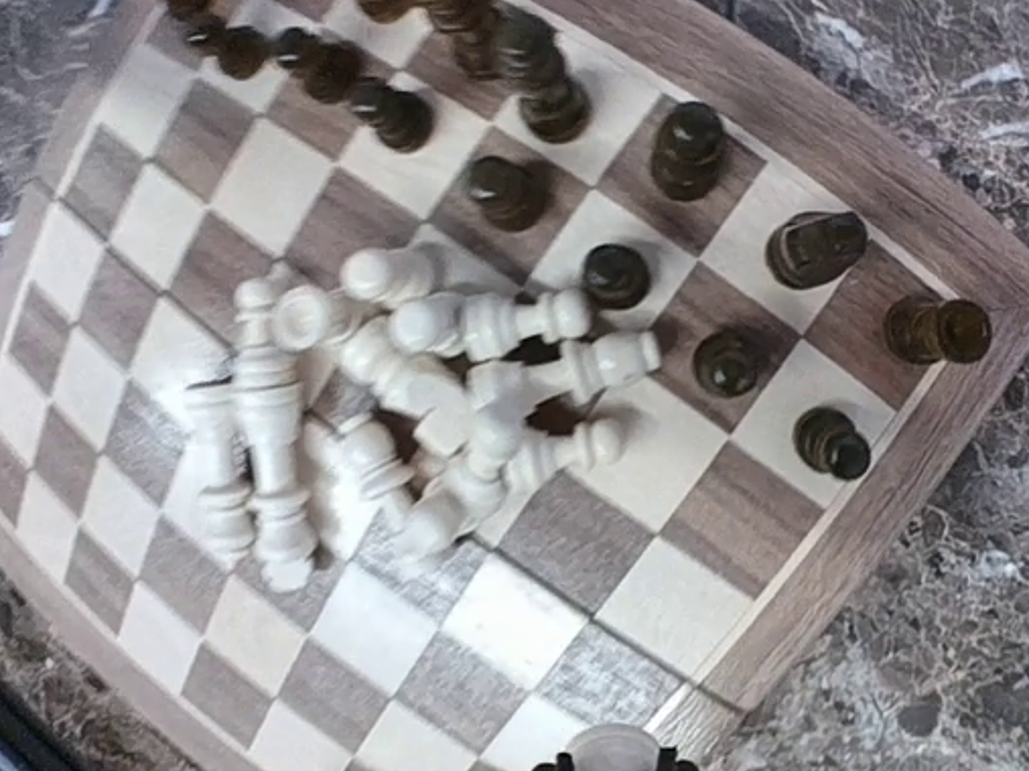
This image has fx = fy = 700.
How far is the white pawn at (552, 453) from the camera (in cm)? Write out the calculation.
Physical size ≈ 2.8 cm
Edges: (503, 471), (622, 429)
Apparent size = √((622 - 503)² + (471 - 429)²) = 126 px
Depth = focal length · physical size / apparent size = 700 · 2.8 / 126 = 15.6 cm
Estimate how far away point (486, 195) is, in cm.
13.6
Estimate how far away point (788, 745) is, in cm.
20.5
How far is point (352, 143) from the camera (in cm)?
16.1
